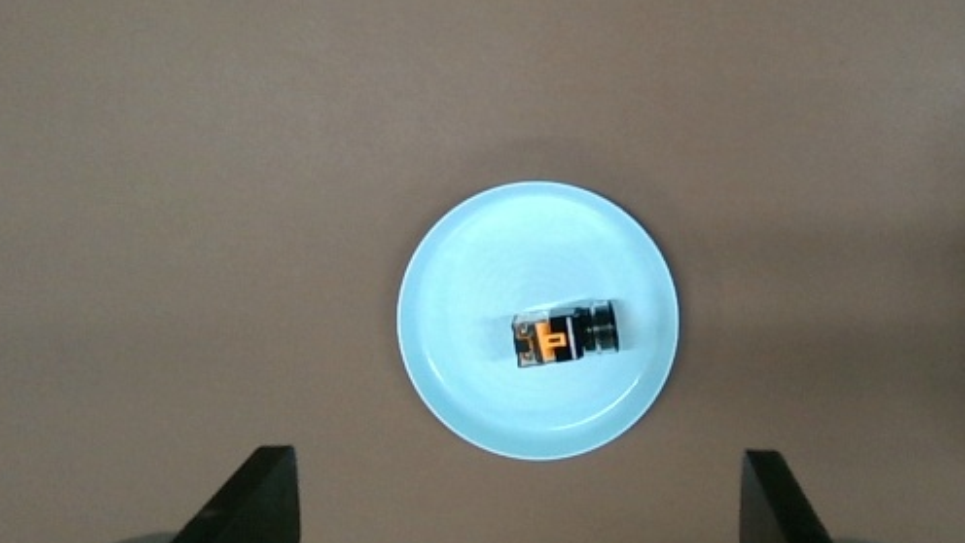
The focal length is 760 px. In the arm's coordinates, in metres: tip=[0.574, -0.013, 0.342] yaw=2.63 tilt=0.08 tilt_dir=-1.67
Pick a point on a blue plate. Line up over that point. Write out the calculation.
Blue plate: at (524, 246)
Going straight down, the gripper lands at: (568, 289)
Error right in the picture ≈ -0.030 m
Error up in the picture ≈ 0.030 m
Picture right, in the arm's axes = (cos(yaw), sin(yaw)) = (cos(2.63), sin(2.63)) = (-0.872, 0.490)
Picture up, in the arm's axes = (-sin(yaw), cos(yaw)) = (-0.490, -0.872)
Move = error right × picture right + error up × picture up = -0.030 × (-0.872, 0.490) + 0.030 × (-0.490, -0.872) = (0.011, -0.041) m
Goal = tip + move = (0.574, -0.013) + (0.011, -0.041) = (0.585, -0.054) m
Distance to move = √(0.011² + (-0.041)²) = 0.042 m
Lined up already (within 0.02 m)? 0.042 ≥ 0.02, so no
